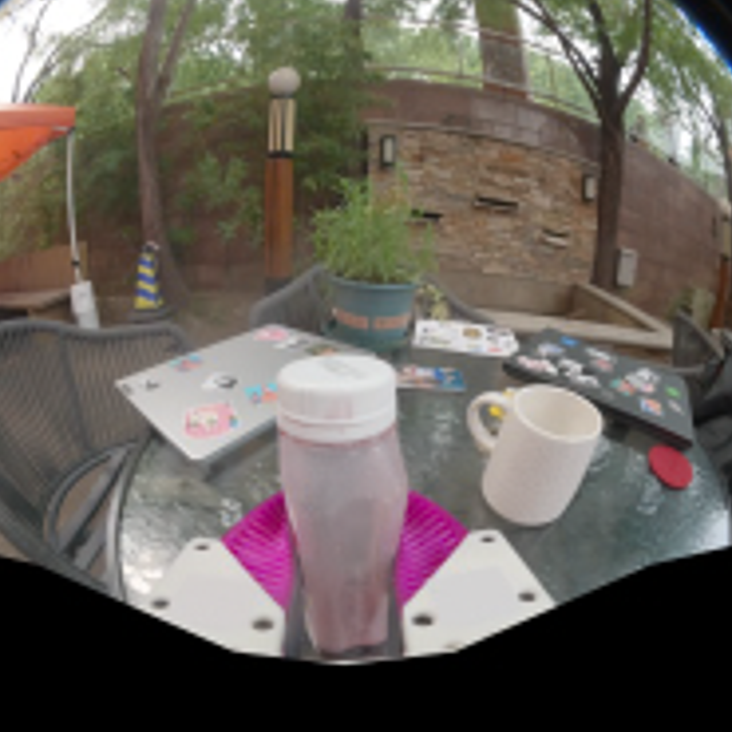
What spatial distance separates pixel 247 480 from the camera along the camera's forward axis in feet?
0.97

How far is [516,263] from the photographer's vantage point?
3.12m

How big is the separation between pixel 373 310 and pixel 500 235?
119.53 inches

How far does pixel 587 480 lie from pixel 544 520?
0.310ft

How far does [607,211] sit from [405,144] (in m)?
2.28

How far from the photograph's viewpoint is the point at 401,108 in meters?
2.58

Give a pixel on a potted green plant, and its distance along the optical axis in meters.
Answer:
(377,267), 0.552 meters

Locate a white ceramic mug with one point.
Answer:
(536, 453)

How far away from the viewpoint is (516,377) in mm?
528

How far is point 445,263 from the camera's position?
3153mm

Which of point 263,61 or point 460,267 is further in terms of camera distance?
point 460,267

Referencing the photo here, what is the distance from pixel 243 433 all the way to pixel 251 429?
1.0cm

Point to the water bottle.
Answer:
(338,496)

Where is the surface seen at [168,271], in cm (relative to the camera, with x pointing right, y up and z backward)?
(-162.3, 77.2, -243.5)

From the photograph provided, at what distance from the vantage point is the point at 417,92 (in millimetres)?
2504

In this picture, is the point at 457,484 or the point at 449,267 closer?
the point at 457,484

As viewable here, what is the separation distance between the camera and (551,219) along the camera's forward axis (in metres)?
2.91

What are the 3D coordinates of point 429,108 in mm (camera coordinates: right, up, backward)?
(647, 2428, -2572)

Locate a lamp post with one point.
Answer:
(282,156)

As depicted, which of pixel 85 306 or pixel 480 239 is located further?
pixel 480 239

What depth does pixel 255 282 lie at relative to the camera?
2.96 meters

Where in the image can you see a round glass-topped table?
[654,512]

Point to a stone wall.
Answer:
(496, 187)
